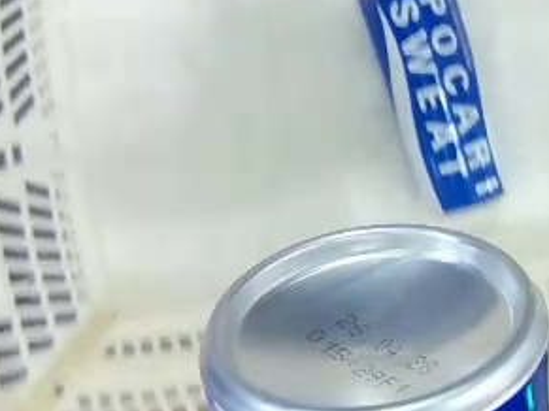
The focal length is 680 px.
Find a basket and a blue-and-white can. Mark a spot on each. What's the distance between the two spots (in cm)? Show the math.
Basket: at (114, 89), depth ~ 38.7 cm
Blue-and-white can: at (412, 16), depth ~ 37.5 cm
Offset across the image ~ 18.1 cm
Depth offset = 38.7 - 37.5 = 1.2 cm
Straight-line distance = sqrt(offset across the image**2 + depth offset**2) = sqrt(18.1**2 + 1.2**2) = 18.1 cm
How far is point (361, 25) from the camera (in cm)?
40.6
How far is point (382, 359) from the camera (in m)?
0.10
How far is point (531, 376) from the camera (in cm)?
9.7
